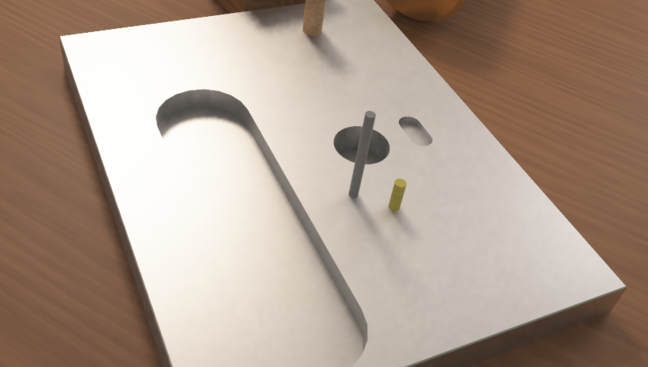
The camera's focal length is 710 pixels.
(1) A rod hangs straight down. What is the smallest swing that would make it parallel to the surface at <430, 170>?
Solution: 90°
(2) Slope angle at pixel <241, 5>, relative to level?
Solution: 90°
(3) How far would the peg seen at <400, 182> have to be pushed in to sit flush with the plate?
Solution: 0.014 meters
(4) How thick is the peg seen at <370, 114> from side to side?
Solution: 0.004 meters
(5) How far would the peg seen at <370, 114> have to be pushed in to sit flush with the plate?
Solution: 0.042 meters
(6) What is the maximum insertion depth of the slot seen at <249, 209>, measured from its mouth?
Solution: 0.010 meters
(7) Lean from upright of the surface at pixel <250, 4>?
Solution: 0°
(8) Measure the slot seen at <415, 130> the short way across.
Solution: 0.010 meters
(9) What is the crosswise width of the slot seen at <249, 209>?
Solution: 0.041 meters
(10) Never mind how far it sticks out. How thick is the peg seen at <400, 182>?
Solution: 0.005 meters
